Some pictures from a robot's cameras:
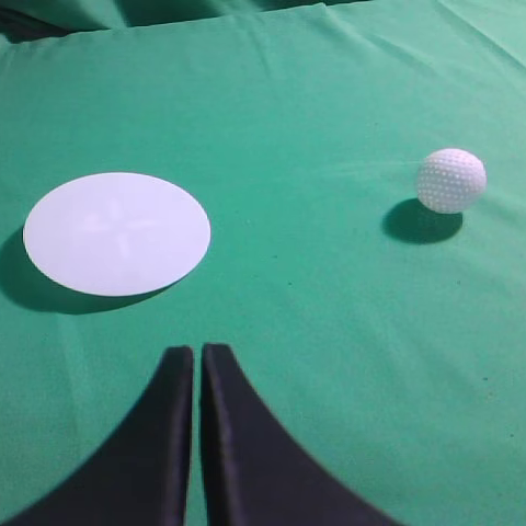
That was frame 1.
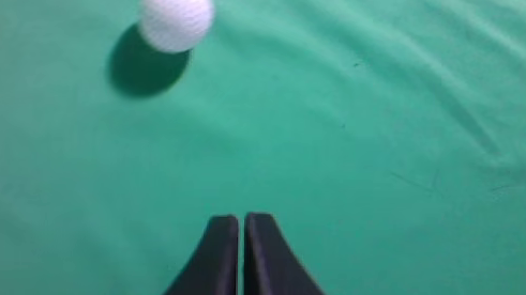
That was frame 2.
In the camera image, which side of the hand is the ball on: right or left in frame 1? right
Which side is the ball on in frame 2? left
